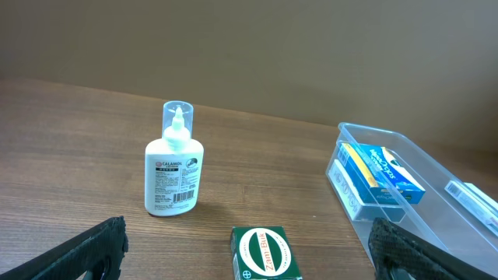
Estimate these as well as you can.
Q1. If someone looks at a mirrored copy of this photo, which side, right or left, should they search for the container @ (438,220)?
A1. left

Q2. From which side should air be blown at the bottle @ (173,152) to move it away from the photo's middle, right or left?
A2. right

